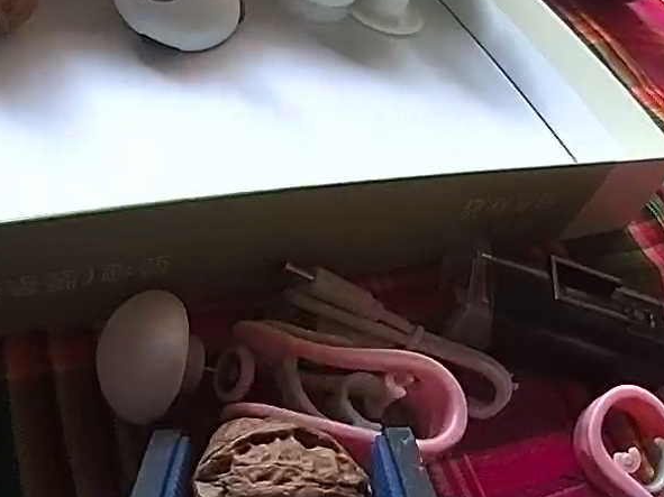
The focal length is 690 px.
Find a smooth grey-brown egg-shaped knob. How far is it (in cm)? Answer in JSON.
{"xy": [144, 353], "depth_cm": 12.3}
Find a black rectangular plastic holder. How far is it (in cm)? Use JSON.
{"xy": [574, 314], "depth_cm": 15.4}
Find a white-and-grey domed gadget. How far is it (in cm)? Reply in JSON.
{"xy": [175, 0], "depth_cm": 20.3}
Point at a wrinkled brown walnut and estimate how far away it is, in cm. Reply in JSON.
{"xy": [279, 496], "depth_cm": 10.2}
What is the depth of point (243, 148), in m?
0.190
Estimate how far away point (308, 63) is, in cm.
22.3
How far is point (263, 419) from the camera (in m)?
0.123
